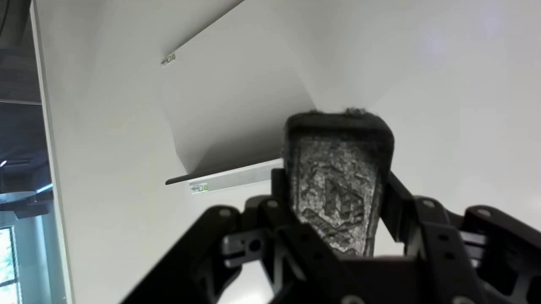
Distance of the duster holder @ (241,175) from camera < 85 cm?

Yes.

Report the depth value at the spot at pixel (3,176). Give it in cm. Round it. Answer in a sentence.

From the viewpoint of this photo, the spot at pixel (3,176) is 343 cm away.

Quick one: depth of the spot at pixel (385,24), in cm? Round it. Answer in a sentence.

The spot at pixel (385,24) has a depth from the camera of 36 cm.

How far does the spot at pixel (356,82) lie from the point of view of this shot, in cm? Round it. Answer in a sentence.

Judging by eye, the spot at pixel (356,82) is 38 cm from the camera.

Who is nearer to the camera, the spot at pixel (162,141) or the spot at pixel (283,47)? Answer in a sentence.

Measured from the camera, the closer of the spot at pixel (162,141) and the spot at pixel (283,47) is the spot at pixel (283,47).

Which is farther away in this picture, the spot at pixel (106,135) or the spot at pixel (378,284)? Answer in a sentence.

Comparing the spot at pixel (378,284) and the spot at pixel (106,135), the more distant object is the spot at pixel (106,135).

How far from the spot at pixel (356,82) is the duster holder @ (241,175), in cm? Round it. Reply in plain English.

Straight-line distance, the duster holder @ (241,175) to the spot at pixel (356,82): 22 cm.

